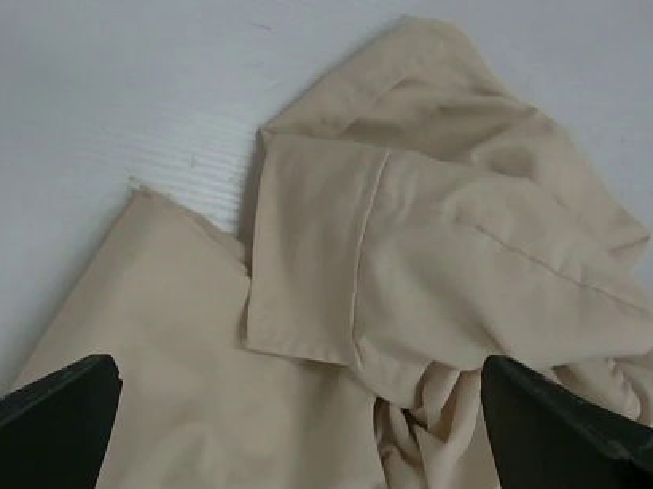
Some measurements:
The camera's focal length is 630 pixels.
Operator: From this vantage point, how far off is point (x=449, y=74)? No need to be exact.
Robot: Around 402mm.
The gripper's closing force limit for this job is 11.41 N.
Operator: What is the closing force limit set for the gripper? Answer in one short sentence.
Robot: The closing force limit is 11.41 N.
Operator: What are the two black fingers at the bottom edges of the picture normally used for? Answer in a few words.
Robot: Gripping and holding objects
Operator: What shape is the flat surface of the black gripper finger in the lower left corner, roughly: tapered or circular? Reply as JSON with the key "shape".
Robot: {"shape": "tapered"}
Operator: Is the folded cloth at (x=424, y=246) farther from the camera than point (x=10, y=467), or is it the other way around?
Robot: It's the folded cloth at (x=424, y=246).
Operator: Based on this photo, what's the distance between the folded cloth at (x=424, y=246) and point (x=642, y=349)? No need to be exact.
Robot: Looks like 140mm.
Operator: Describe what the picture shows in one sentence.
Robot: A crumpled, partly folded piece of beige fabric with stitched seams lies on a white surface, with two black gripper fingers at the lower corners.
